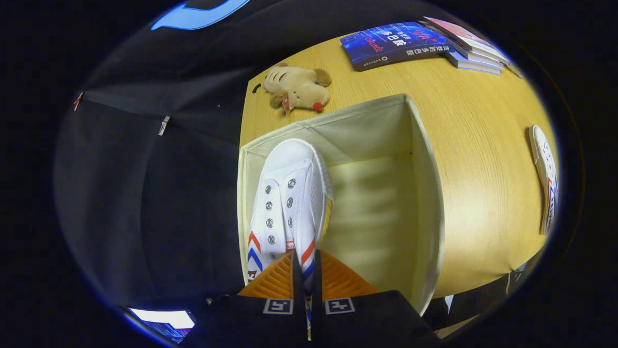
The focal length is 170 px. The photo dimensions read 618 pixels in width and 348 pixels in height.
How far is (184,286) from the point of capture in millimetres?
497

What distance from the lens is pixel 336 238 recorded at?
0.304 metres

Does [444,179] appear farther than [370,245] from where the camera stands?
No

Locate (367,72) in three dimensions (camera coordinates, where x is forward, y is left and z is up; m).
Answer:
(0.332, -0.137, 0.279)

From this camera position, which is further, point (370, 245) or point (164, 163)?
point (164, 163)

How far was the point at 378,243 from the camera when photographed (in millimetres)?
257

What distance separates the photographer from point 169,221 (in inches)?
22.94

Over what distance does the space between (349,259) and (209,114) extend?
100.6 cm

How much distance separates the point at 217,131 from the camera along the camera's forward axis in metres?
0.889

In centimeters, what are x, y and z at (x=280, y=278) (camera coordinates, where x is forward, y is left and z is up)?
(9.3, 1.9, -7.7)

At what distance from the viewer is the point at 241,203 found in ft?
0.658

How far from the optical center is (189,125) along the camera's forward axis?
0.763 metres

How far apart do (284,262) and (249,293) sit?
0.047 m

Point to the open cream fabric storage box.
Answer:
(426,187)

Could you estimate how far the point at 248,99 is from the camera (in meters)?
0.596

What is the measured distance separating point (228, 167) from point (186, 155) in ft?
0.838

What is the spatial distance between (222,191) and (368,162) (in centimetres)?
79.6

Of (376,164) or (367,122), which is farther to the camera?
(376,164)
